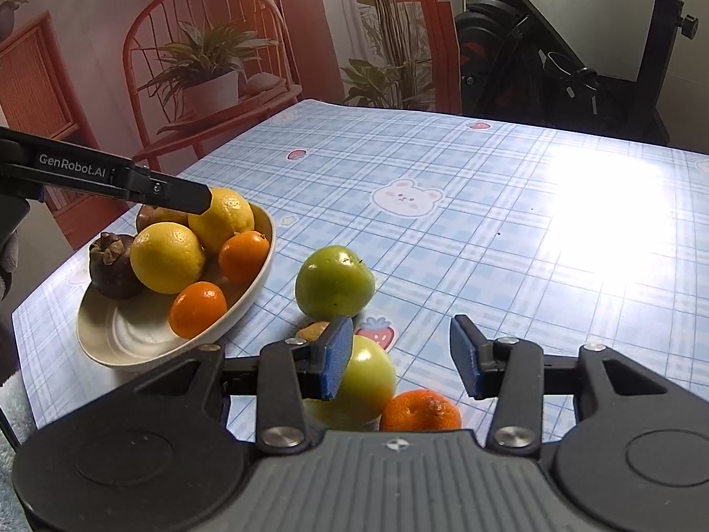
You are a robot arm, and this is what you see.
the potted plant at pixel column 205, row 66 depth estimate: 79.0 centimetres.
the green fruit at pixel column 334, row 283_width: 4.7 centimetres.
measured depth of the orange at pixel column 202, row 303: 22.9 centimetres.
